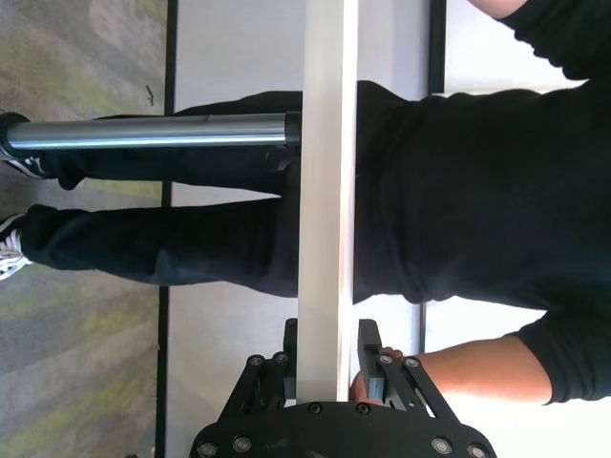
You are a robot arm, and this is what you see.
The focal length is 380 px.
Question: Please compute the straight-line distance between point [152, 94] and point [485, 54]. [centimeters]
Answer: 118 cm

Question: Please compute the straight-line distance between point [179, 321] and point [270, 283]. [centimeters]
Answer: 91 cm

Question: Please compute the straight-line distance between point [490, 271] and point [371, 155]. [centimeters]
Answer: 25 cm

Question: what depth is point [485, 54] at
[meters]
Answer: 1.26 m

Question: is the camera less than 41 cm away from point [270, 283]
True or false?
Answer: false

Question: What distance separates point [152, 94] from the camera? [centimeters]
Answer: 136 cm

